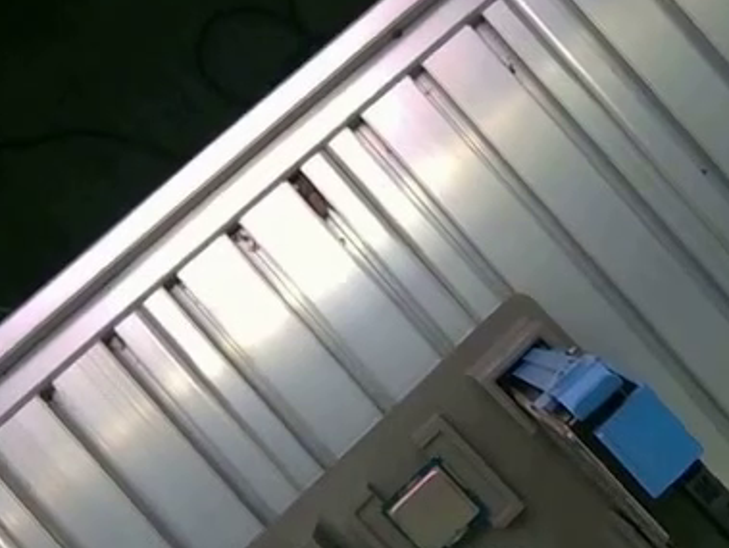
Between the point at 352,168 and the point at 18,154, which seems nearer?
the point at 352,168

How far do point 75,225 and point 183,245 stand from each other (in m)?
0.925

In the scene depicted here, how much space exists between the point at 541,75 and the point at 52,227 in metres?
1.030

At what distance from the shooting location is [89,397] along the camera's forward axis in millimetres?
384

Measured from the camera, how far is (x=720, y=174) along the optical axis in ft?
1.229

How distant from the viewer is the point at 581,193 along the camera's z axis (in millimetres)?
376

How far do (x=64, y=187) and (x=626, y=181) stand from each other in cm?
105.2

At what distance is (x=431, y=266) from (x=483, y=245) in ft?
0.091

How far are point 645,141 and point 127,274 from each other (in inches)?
10.49

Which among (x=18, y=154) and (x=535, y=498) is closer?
(x=535, y=498)

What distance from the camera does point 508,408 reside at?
12.83 inches

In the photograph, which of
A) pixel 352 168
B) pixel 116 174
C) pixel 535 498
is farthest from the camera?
pixel 116 174

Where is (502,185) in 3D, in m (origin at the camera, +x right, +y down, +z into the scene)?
(0.069, -0.044, 0.378)

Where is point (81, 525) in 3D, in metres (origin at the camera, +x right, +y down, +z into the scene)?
(-0.137, 0.123, 0.380)

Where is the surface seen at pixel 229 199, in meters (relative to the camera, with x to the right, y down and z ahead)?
(-0.066, -0.037, 0.385)

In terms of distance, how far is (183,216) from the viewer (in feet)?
1.292

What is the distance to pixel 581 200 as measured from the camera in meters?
0.376

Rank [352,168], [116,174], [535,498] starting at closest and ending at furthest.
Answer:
[535,498], [352,168], [116,174]

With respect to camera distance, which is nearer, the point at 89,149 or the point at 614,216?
the point at 614,216

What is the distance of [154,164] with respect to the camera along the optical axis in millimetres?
1232

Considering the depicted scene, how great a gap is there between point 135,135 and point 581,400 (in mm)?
1138

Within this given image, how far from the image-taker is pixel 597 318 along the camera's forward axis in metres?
0.372

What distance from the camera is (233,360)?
38.3 cm
